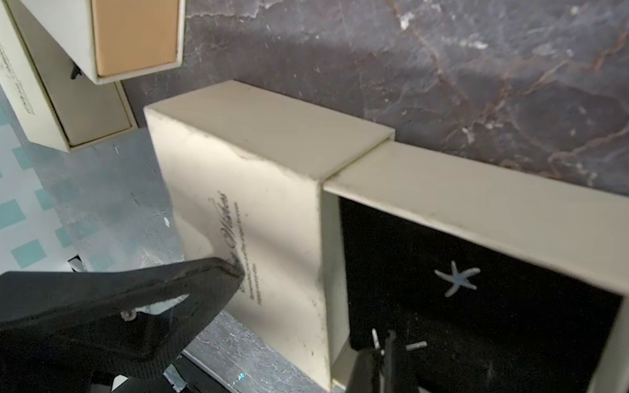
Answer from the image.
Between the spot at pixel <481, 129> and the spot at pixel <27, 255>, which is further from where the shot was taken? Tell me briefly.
Probably the spot at pixel <27, 255>.

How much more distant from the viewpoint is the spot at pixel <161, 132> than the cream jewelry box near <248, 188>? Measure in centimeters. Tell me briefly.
2.2 centimetres, approximately.

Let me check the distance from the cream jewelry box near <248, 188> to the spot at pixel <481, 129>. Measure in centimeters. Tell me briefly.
Looks like 6.7 centimetres.

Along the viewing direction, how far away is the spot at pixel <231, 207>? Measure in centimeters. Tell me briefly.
12.2 centimetres, roughly.

